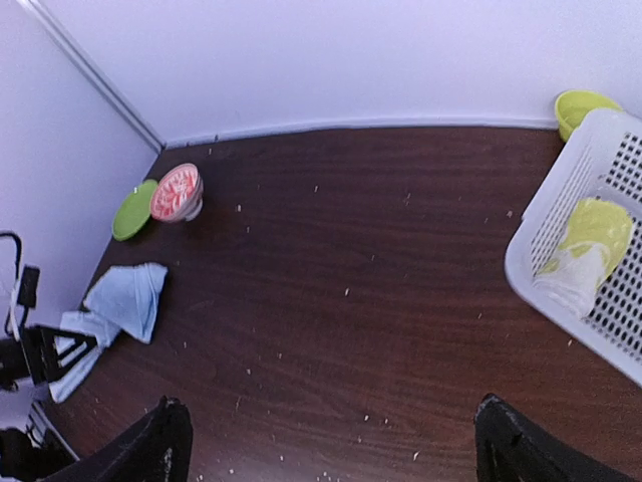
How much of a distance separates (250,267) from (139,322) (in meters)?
0.212

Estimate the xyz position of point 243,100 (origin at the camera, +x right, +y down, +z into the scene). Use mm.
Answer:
(-160, -267, 610)

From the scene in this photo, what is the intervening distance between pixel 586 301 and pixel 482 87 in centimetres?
34.1

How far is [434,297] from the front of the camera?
362mm

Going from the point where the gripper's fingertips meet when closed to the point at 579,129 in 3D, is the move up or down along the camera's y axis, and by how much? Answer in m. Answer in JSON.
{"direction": "up", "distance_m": 0.170}

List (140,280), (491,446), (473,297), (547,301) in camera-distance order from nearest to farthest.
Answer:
(491,446) → (547,301) → (473,297) → (140,280)

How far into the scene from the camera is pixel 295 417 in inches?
13.67

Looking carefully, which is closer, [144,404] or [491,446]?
[491,446]

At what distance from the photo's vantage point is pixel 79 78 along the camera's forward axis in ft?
1.936

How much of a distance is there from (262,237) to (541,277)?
1.229 feet

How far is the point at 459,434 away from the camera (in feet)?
0.917

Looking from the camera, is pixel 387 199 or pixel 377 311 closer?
pixel 377 311

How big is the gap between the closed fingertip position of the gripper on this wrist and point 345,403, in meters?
0.275

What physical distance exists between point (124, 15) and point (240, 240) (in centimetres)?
49.2

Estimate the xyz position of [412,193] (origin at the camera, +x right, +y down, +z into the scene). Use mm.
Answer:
(116, -61, 444)

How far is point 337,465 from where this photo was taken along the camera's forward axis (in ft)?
0.995

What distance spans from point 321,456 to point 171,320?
1.017 feet

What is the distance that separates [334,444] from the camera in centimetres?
31.7

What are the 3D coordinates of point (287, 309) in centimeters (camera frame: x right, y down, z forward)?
(-4.9, 8.9, 42.3)

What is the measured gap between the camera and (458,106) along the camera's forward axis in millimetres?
477

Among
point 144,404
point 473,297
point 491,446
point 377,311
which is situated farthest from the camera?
point 144,404

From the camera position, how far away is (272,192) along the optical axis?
0.541 meters

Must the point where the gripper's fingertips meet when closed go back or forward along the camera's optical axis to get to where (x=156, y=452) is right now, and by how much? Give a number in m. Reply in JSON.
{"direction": "back", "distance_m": 0.019}

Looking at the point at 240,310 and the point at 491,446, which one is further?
the point at 240,310

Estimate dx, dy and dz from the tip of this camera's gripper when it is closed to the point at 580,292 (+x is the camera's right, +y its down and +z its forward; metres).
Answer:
(0.224, -0.007, 0.149)

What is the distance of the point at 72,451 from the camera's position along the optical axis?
0.417m

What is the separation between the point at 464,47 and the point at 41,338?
658 mm
